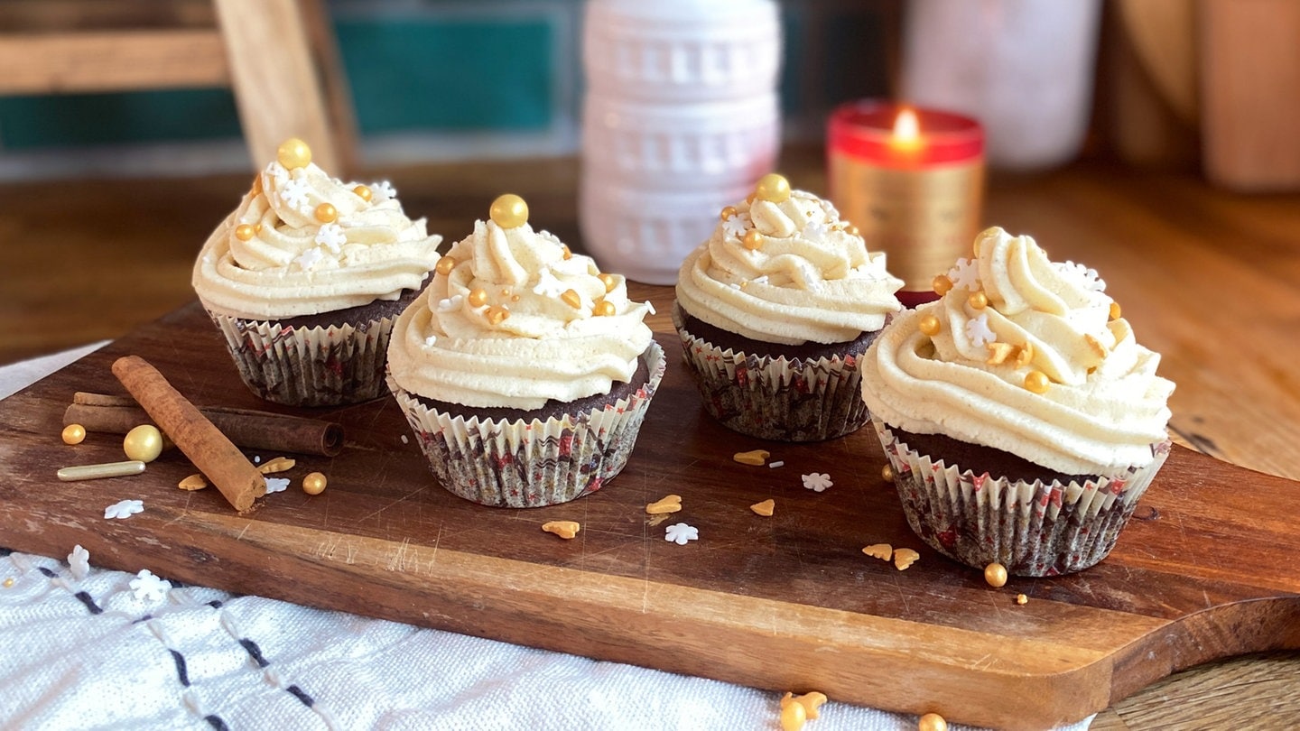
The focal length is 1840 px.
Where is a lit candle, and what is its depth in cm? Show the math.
Location: (907, 185)
Opposite edges: (874, 102), (933, 297)
Apparent span = sqrt((933 - 874)**2 + (297 - 102)**2) = 204 px
Actual span ~ 7.2 cm
Distance from the camera = focal length * actual span / apparent span = 1840 * 7.2 / 204 = 64.9 cm
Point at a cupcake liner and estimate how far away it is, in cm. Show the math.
Location: (1016, 513)
Opposite edges: (901, 500), (1125, 523)
Apparent span = sqrt((1125 - 901)**2 + (523 - 500)**2) = 225 px
Actual span ~ 5.6 cm
Distance from the camera = focal length * actual span / apparent span = 1840 * 5.6 / 225 = 45.8 cm
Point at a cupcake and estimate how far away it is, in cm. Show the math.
Location: (1018, 412)
Opposite edges: (981, 233), (1052, 574)
Apparent span = sqrt((1052 - 981)**2 + (574 - 233)**2) = 348 px
Actual span ~ 8.6 cm
Distance from the camera = focal length * actual span / apparent span = 1840 * 8.6 / 348 = 45.5 cm
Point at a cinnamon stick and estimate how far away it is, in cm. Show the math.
Location: (220, 418)
Opposite edges: (67, 410), (342, 439)
Apparent span = sqrt((342 - 67)**2 + (439 - 410)**2) = 277 px
Actual span ~ 7.7 cm
Distance from the camera = focal length * actual span / apparent span = 1840 * 7.7 / 277 = 51.1 cm
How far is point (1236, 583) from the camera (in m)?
0.452
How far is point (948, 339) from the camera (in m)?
0.460
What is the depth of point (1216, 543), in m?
0.467
